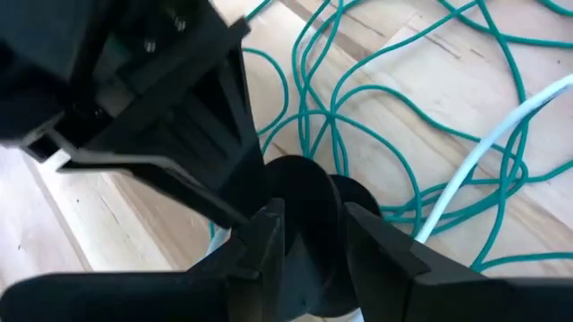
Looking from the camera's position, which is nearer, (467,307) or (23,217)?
(467,307)

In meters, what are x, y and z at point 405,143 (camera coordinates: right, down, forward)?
(0.063, -0.010, 0.154)

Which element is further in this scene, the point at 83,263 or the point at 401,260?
the point at 83,263

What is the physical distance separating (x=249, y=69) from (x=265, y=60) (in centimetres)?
1.2

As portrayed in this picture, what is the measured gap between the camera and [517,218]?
134mm

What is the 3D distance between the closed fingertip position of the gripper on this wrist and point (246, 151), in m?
0.035

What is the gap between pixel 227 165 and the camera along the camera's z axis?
4.24 inches

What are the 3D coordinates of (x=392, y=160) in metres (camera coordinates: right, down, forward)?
(0.056, -0.001, 0.155)

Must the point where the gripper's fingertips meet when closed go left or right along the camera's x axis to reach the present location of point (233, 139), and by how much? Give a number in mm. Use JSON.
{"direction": "left", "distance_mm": 31}

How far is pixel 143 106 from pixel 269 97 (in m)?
0.114

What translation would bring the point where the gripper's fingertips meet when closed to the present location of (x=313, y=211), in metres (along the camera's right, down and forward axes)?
(0.001, 0.003, 0.017)

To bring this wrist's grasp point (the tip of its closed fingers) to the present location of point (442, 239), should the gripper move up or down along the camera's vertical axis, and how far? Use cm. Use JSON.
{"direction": "down", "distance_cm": 1.9}

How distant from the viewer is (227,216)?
0.472 feet

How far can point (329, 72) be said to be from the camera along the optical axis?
0.572ft

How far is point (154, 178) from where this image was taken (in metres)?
0.128

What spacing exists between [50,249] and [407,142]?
0.259 meters

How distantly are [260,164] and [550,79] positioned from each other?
14.7 cm

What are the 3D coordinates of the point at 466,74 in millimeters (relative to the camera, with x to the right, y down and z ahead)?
(94, -46, 152)

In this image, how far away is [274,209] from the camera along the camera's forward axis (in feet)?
0.310

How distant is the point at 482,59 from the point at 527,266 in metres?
0.103

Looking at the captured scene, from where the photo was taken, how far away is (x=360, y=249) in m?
0.084

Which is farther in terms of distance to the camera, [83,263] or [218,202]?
[83,263]

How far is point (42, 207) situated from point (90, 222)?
5.2 centimetres

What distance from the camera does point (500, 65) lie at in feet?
0.485

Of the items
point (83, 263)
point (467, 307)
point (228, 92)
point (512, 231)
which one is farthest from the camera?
point (83, 263)

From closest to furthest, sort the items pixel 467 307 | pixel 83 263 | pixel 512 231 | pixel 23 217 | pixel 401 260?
pixel 467 307, pixel 401 260, pixel 512 231, pixel 83 263, pixel 23 217

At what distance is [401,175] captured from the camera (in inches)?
5.97
